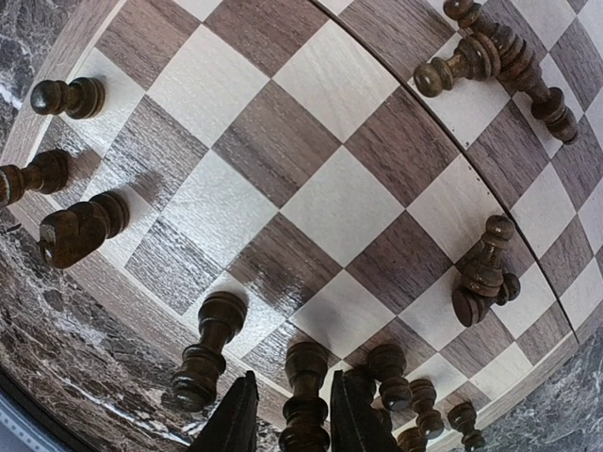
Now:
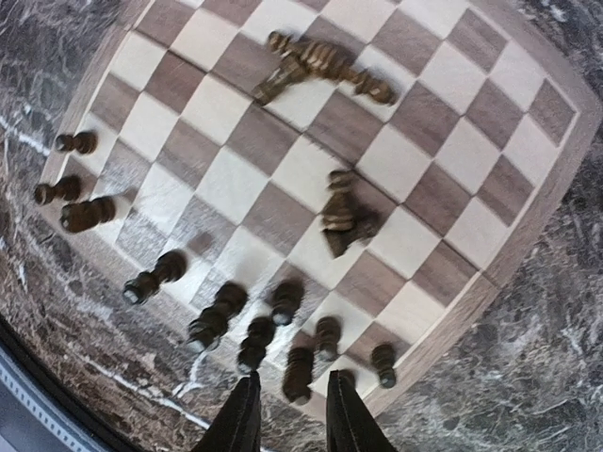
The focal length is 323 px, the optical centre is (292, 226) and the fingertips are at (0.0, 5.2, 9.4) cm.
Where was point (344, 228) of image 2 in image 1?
[491, 294]
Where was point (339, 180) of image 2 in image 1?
[501, 231]
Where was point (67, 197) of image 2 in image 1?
[46, 187]
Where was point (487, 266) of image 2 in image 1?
[579, 325]
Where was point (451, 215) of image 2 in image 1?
[572, 275]
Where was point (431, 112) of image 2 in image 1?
[587, 157]
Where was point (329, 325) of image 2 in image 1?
[430, 391]
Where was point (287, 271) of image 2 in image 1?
[393, 329]
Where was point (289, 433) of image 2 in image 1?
out of view
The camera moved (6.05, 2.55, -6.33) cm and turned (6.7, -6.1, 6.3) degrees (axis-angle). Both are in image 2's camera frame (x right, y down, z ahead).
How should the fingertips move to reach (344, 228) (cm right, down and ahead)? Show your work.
Match in image 1: (491, 294)
Lens distortion: too large to triangulate
Depth ≈ 15.0 cm
Right of the camera = (x - centre x) × depth / focal length = (344 - 292) × 15.0 / 323 = 2.4 cm
Down from the camera = (y - centre y) × depth / focal length = (228 - 226) × 15.0 / 323 = 0.1 cm
Offset = (right, down, depth) - fingertips = (2.4, 0.1, 15.0) - (0.0, 5.2, 9.4) = (2.4, -5.1, 5.6) cm
Between the fingers? no
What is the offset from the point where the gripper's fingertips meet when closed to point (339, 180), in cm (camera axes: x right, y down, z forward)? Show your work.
Match in image 1: (501, 231)
Lens distortion: too large to triangulate
Depth ≈ 14.8 cm
Right of the camera = (x - centre x) × depth / focal length = (339 - 292) × 14.8 / 323 = 2.2 cm
Down from the camera = (y - centre y) × depth / focal length = (180 - 226) × 14.8 / 323 = -2.1 cm
Offset = (right, down, depth) - fingertips = (2.2, -2.1, 14.8) - (0.0, 5.2, 9.4) = (2.2, -7.3, 5.4) cm
Between the fingers? no
